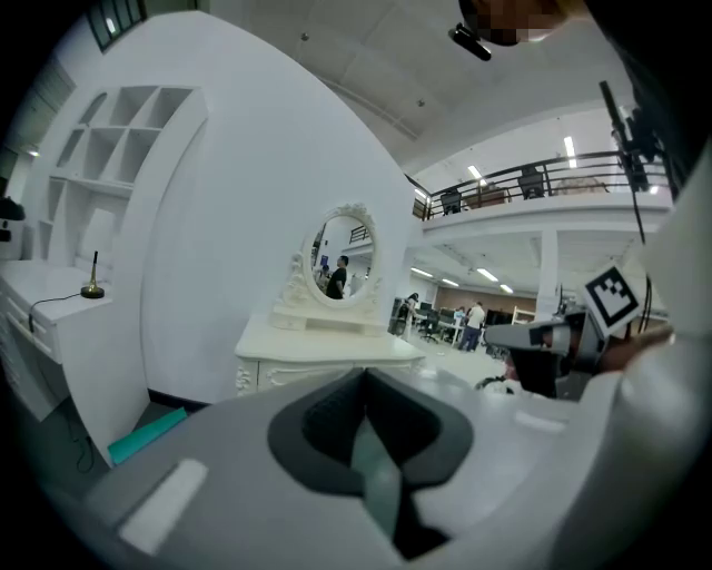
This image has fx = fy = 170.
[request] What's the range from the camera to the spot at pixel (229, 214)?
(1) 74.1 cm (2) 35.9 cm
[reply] (1)
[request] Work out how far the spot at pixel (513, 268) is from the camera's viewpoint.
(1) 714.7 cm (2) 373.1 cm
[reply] (2)
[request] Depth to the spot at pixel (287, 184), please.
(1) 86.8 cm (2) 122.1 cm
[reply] (1)
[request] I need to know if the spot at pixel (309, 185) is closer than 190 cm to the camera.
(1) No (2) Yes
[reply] (2)
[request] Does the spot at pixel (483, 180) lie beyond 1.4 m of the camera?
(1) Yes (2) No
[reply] (1)
